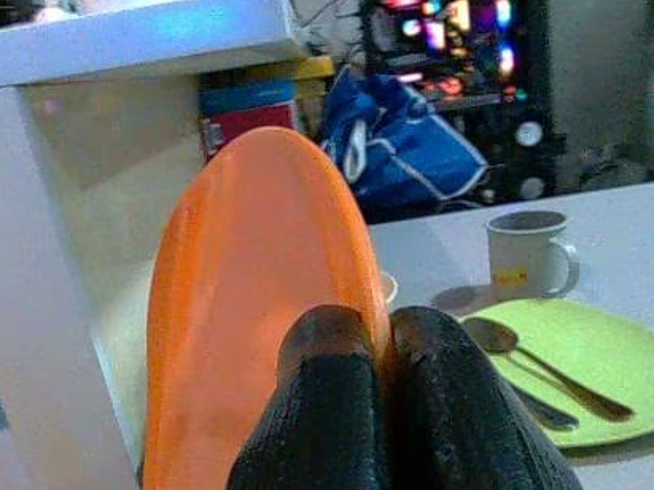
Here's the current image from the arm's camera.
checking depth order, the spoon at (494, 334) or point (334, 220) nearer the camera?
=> It looks like point (334, 220) is nearer.
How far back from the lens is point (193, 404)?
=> 20.4 centimeters.
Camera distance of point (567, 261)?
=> I'd estimate 63.7 centimeters.
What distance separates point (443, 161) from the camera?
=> About 112.6 centimeters.
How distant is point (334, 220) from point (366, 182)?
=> 100.3 centimeters
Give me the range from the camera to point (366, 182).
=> Close to 110.7 centimeters.
